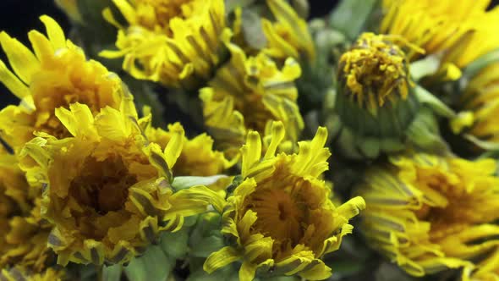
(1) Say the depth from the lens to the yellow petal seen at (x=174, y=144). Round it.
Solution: The camera is 0.17 metres from the yellow petal seen at (x=174, y=144).
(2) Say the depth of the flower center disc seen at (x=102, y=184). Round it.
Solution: The camera is 0.17 metres from the flower center disc seen at (x=102, y=184).
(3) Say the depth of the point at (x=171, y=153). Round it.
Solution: The camera is 0.17 metres from the point at (x=171, y=153).
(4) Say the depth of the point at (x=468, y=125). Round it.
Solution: The camera is 0.22 metres from the point at (x=468, y=125).
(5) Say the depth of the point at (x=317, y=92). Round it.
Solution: The camera is 0.22 metres from the point at (x=317, y=92).
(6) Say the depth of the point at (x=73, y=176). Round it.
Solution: The camera is 0.17 metres from the point at (x=73, y=176).
